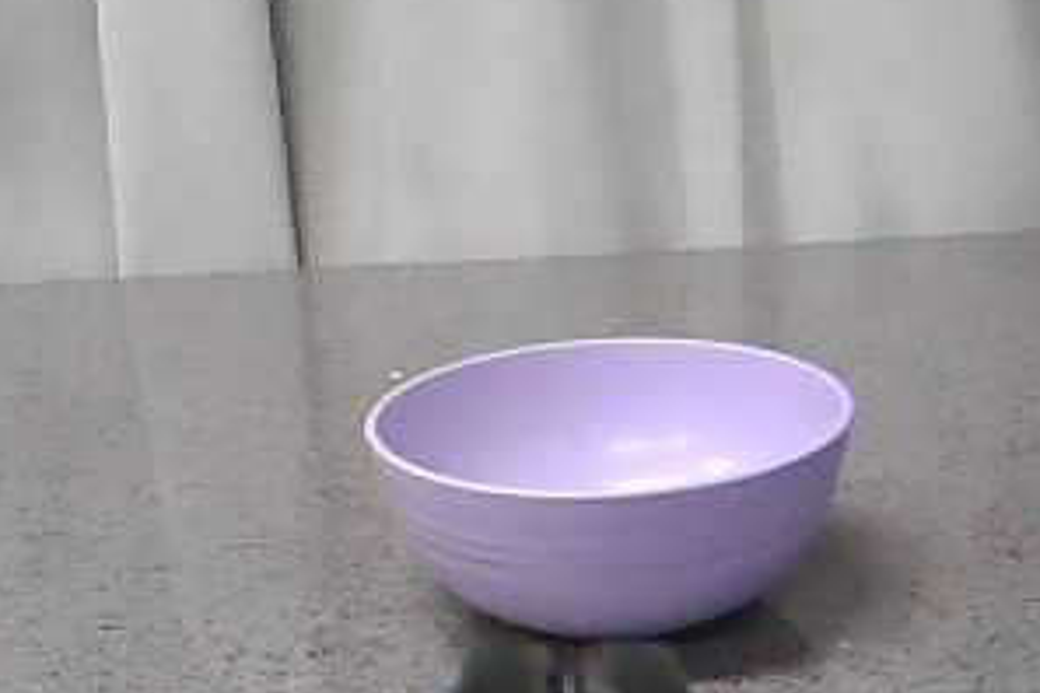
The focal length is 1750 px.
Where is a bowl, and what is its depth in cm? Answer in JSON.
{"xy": [632, 498], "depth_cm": 41.4}
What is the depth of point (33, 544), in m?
0.565
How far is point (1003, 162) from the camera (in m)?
0.918
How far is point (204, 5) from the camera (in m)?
0.876
